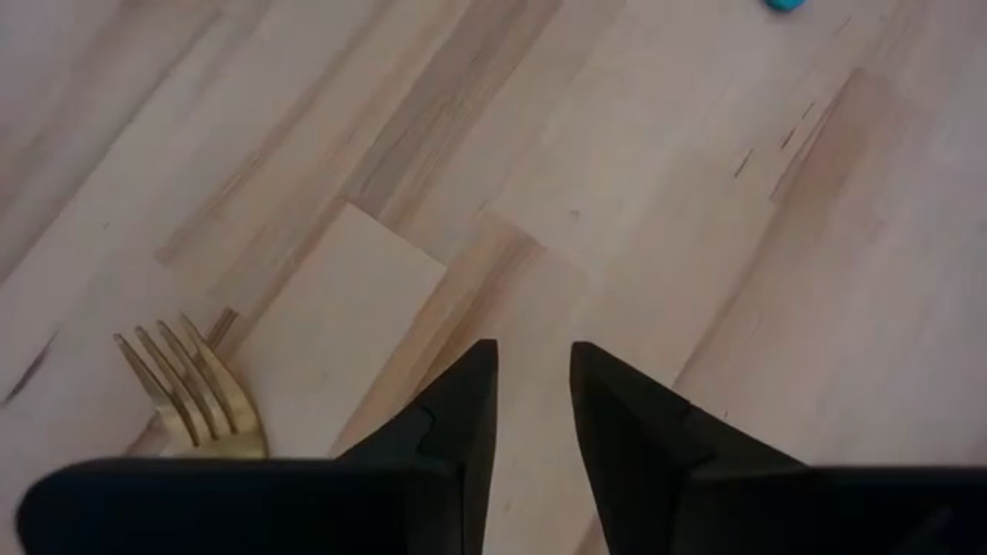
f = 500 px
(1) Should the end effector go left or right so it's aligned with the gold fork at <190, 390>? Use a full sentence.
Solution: To line up with the gold fork at <190, 390>, the gripper must shift left.
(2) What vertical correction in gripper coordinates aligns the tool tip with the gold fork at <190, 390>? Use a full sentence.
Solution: The gripper's vertical error to the gold fork at <190, 390>, expressed in its own frame, is 32mm down.
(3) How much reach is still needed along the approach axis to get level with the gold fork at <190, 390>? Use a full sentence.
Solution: The approach-axis offset between the TCP and the gold fork at <190, 390> is 41mm.
